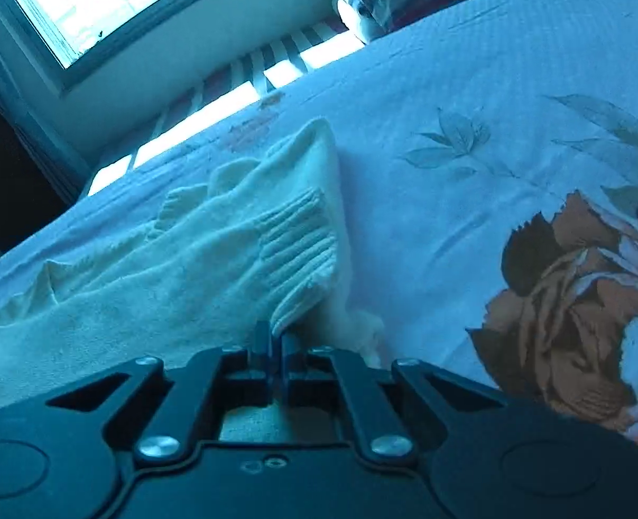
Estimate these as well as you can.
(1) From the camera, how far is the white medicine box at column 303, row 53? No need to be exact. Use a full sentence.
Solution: No white medicine box in view, so I can't say.
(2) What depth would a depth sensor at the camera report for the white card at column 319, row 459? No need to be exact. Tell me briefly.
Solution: This photo doesn't show any white card.
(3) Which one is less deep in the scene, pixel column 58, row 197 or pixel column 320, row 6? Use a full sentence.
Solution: Of pixel column 58, row 197 and pixel column 320, row 6, the lower depth value goes to pixel column 320, row 6.
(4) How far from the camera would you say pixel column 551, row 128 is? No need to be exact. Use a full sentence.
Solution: Looking through the camera, pixel column 551, row 128 is about 0.2 m away.
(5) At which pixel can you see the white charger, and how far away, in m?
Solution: This image doesn't seem to have a white charger in it.
